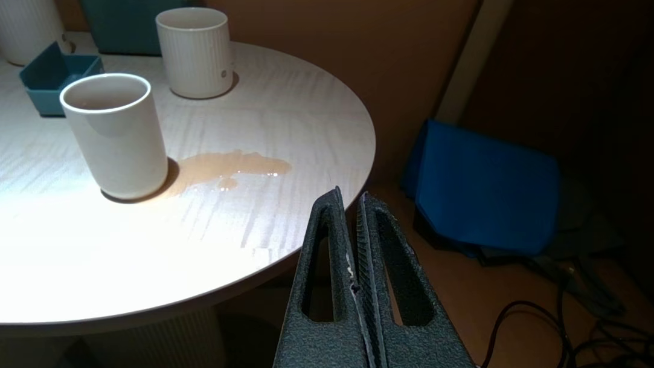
**If you set aside whichever of the smooth white cup at (113, 135) and the ribbed white cup at (195, 52) is farther from the camera, is the ribbed white cup at (195, 52) what remains?**
no

**If the camera's view of one object were obstructed by the other after lining them up, which would be getting obstructed, the smooth white cup at (113, 135) or the ribbed white cup at (195, 52)?**
the ribbed white cup

**Tracing a straight line with your finger from the spilled puddle toward the smooth white cup at (113, 135), do you move right or left?**
left

**If the picture were rotated 90 degrees to the left, would the spilled puddle sit below or above the smooth white cup at (113, 135)?**
above

**Reading the picture upward from its lower edge, which comes last, the spilled puddle or the ribbed white cup at (195, 52)?**
the ribbed white cup

